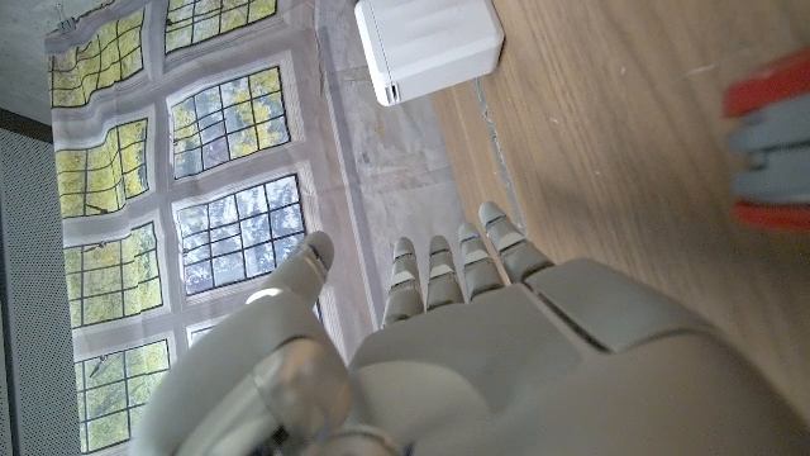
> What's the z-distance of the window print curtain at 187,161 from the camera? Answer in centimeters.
about 60 cm
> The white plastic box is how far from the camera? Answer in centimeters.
about 20 cm
